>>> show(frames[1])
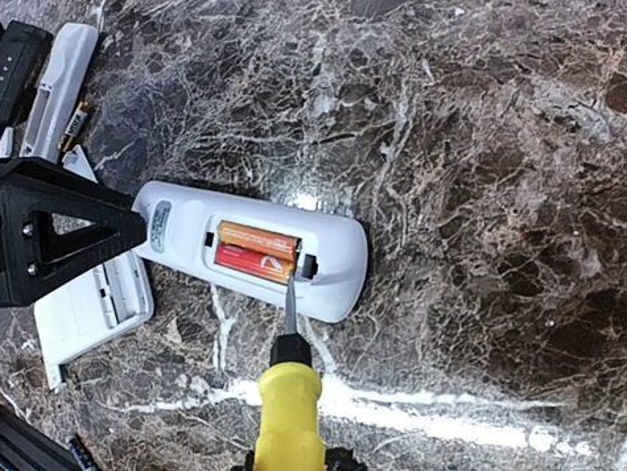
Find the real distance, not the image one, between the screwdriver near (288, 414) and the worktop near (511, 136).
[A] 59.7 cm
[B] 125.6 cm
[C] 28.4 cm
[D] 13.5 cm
D
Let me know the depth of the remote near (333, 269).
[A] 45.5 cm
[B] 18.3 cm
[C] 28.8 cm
B
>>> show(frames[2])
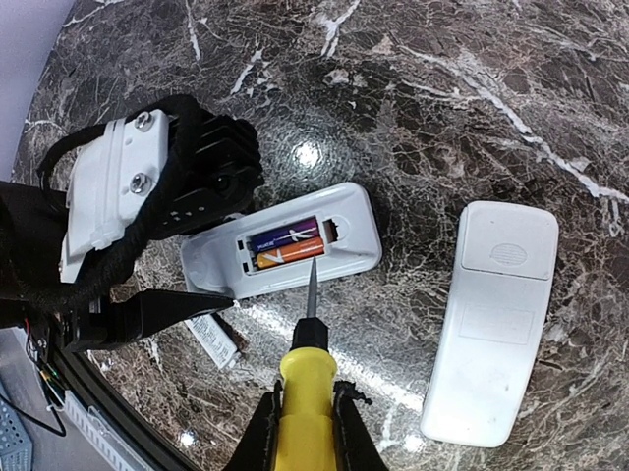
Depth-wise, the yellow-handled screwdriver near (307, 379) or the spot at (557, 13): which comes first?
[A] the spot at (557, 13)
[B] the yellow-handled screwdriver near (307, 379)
B
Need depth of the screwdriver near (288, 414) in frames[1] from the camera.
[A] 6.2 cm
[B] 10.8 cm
B
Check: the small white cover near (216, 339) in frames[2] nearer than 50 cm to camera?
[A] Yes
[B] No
A
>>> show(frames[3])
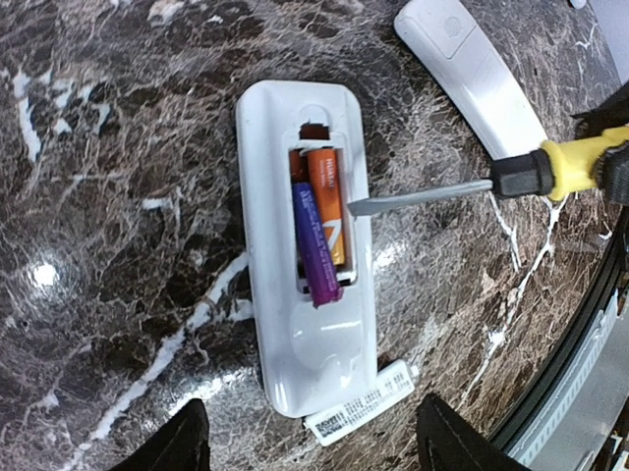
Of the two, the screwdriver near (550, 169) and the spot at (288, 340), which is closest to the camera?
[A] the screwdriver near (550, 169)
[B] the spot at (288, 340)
A
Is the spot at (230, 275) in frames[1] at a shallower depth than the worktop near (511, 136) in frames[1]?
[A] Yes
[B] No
B
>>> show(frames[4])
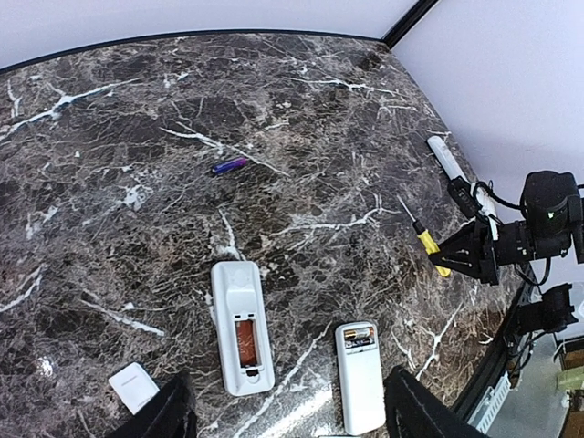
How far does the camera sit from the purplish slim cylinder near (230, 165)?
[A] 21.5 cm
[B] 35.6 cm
B
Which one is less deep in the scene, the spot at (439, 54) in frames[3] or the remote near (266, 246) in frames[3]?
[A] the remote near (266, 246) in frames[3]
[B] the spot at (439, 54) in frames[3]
A
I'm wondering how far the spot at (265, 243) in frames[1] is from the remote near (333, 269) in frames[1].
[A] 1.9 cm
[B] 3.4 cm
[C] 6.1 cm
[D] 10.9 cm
B
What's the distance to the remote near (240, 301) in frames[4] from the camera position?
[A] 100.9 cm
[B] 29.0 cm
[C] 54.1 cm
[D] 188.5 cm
B
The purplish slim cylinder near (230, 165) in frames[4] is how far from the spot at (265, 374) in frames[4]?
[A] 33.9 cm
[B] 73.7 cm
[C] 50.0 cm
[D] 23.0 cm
D
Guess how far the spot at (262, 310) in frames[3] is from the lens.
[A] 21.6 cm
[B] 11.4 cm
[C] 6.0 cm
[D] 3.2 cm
B
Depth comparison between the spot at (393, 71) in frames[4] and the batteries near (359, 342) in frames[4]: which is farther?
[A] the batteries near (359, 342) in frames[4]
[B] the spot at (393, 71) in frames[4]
B
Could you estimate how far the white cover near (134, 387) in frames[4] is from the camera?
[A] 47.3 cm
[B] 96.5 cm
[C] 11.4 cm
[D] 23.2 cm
D
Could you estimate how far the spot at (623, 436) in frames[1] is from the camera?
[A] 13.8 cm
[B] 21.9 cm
A
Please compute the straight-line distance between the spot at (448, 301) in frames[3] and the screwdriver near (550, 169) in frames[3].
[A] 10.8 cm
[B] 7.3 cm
A
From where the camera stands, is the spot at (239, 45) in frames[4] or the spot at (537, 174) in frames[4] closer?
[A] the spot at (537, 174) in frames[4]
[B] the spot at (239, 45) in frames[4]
A
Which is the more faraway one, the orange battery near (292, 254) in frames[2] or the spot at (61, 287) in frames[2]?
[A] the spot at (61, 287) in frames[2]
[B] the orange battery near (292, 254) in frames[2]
B
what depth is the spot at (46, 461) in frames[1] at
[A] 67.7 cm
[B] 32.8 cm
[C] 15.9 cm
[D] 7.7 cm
B
